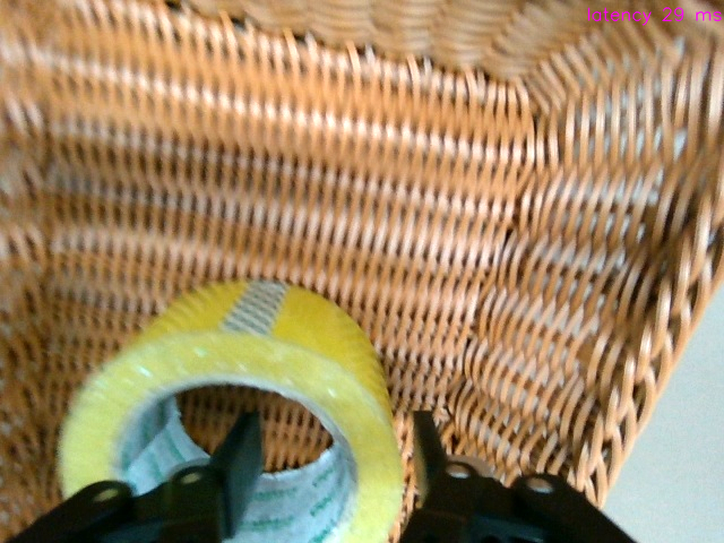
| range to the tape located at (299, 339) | 0.129 m |
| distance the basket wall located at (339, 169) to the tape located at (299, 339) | 0.063 m |
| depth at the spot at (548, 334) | 0.150 m |
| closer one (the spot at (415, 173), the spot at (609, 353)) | The spot at (609, 353) |
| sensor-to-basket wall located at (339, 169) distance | 0.155 m |
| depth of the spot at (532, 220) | 0.158 m |
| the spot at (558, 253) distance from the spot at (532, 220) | 0.017 m |
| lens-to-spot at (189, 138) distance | 0.149 m |
